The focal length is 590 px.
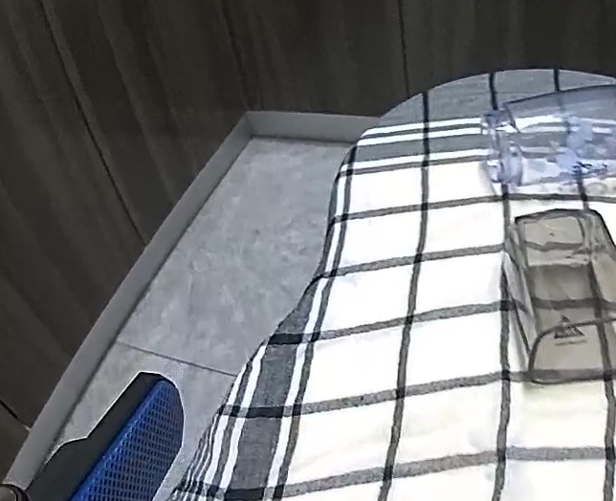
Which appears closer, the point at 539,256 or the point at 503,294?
the point at 539,256

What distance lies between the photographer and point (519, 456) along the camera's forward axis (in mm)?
283

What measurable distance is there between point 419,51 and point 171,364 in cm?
73.5

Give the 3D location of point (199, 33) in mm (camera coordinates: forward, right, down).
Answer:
(1106, -229, -423)

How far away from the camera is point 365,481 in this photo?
294 millimetres

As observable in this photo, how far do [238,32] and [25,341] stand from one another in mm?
760

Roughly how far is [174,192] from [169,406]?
1062 mm

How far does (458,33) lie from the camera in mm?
1004

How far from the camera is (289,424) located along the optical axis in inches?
12.95

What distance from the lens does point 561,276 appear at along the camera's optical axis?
0.323 metres

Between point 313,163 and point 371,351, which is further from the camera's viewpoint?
point 313,163

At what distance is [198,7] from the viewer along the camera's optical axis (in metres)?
1.078

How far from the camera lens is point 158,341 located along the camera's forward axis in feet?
3.398

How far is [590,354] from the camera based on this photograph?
316mm

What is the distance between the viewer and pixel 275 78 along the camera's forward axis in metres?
1.243

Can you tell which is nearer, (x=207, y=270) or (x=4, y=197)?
(x=4, y=197)

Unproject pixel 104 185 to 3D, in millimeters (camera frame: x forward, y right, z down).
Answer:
(941, -344, -102)

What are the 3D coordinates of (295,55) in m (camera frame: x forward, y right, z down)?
(1.183, -0.036, -0.403)

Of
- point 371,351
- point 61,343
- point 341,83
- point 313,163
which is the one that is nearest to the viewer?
point 371,351

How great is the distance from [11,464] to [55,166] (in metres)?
0.453

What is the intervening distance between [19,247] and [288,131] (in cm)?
72.9

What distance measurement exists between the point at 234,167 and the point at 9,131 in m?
0.663

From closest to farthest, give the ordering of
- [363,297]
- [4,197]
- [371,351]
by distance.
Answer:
[371,351]
[363,297]
[4,197]
